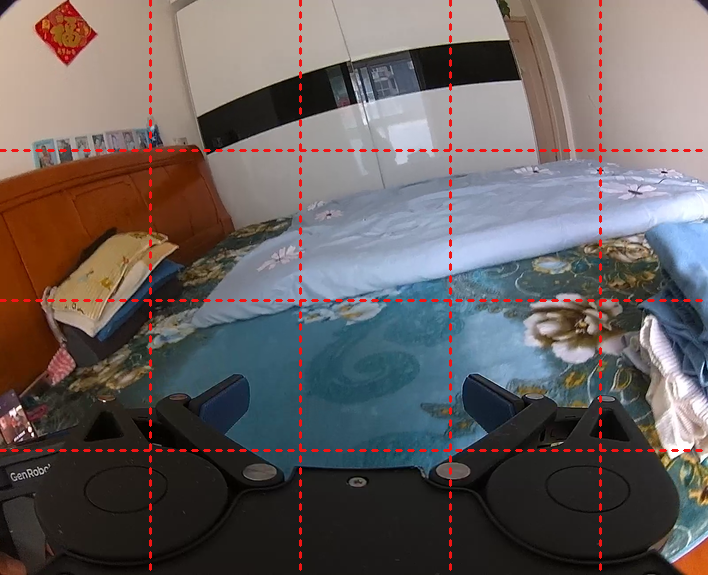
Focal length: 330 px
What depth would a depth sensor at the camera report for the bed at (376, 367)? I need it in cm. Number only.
41.4
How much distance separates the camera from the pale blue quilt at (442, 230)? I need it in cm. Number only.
67.2
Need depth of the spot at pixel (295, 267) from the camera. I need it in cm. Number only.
66.5
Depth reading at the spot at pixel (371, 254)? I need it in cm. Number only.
64.4
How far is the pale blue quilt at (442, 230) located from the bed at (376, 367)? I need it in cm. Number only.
37.7
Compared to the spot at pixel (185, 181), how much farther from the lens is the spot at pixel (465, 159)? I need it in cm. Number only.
38.1
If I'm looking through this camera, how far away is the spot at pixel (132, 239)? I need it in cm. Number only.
81.4
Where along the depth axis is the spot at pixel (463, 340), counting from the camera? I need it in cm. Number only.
41.2
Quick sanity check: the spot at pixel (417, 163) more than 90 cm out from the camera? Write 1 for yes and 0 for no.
1
